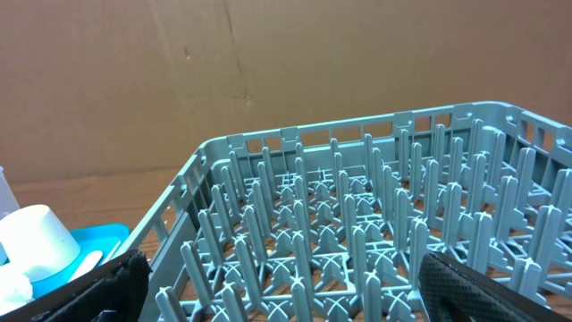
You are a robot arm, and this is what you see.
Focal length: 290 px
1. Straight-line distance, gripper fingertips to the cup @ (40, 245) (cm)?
roughly 44.4 cm
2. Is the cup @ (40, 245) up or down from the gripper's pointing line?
down
